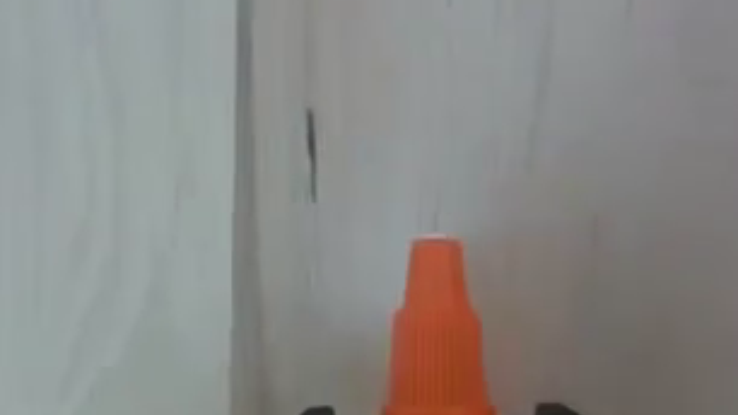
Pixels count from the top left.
[request] Estimate how far from the lens pixel (623, 88) is. (Unit: millimetres) Digits only.
[reply] 117
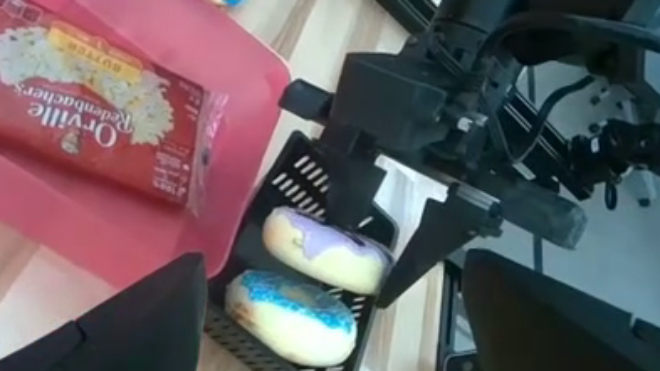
[request] Estimate how far from the lens pixel (66, 286) is. (Unit: millimetres) Digits only.
[reply] 288
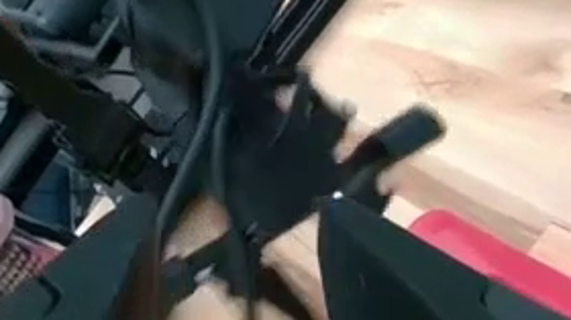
[request] Estimate how far from the lens pixel (23, 145) is. (Unit: millimetres) Digits only.
[reply] 1073
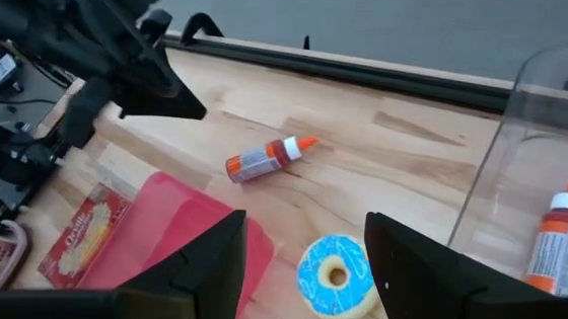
[request] Estimate how far from the lens pixel (304, 0) is. (Unit: millimetres) Digits only.
[reply] 2061
